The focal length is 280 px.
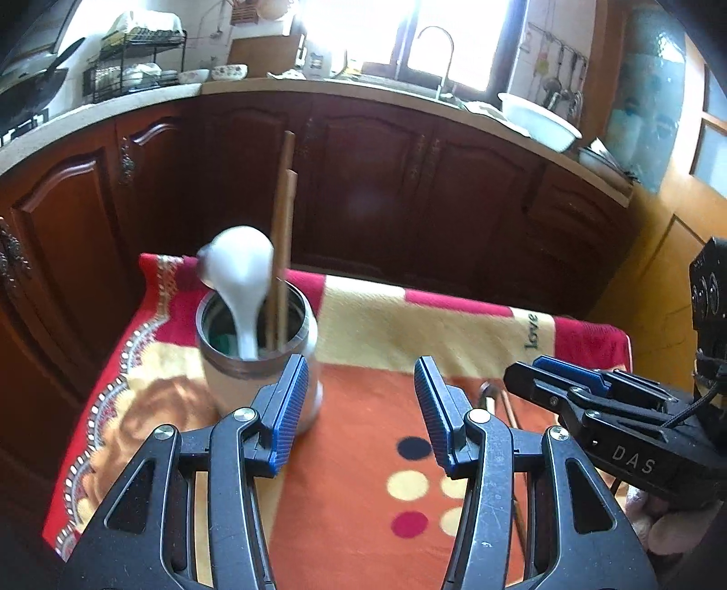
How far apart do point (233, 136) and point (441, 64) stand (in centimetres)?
105.6

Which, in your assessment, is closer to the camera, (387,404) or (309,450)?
(309,450)

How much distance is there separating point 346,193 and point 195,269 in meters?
0.702

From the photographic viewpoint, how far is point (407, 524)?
0.615 feet

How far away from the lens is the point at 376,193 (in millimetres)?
902

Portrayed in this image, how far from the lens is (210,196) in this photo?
0.928 metres

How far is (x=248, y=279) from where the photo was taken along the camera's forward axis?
18.8 cm

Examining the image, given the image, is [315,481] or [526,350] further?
[526,350]

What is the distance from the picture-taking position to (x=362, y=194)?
2.984 feet

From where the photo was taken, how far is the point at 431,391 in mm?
95

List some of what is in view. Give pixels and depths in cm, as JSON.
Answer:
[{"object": "white ceramic soup spoon", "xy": [243, 282], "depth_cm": 18.5}]

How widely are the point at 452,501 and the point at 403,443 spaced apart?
0.082 metres

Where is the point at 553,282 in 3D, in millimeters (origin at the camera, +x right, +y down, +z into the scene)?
(844, -65, 1009)

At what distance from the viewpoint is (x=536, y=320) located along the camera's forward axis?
0.346 meters

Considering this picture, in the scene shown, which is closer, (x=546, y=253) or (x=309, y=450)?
(x=309, y=450)

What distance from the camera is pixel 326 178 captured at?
87.9cm

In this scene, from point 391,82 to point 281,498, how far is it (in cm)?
149.8

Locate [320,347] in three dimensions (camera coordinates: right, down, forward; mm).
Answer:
(-44, 55, 305)
